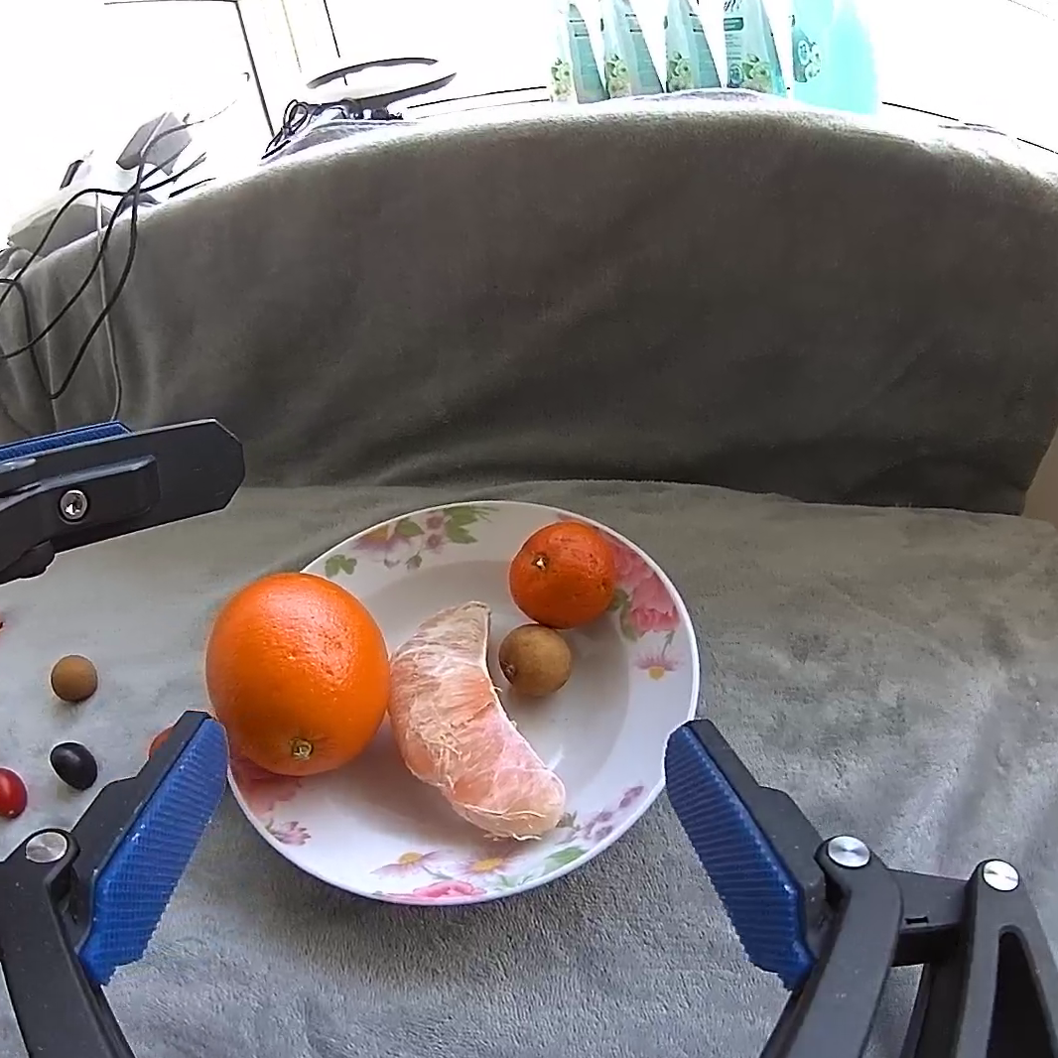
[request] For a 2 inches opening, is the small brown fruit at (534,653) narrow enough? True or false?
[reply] True
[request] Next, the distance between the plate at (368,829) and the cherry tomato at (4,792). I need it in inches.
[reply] 7.4 inches
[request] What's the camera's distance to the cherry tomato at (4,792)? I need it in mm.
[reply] 221 millimeters
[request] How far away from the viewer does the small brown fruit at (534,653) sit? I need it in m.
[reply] 0.215 meters
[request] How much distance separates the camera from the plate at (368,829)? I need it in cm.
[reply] 18.8 centimeters
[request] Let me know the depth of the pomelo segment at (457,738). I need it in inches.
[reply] 7.4 inches
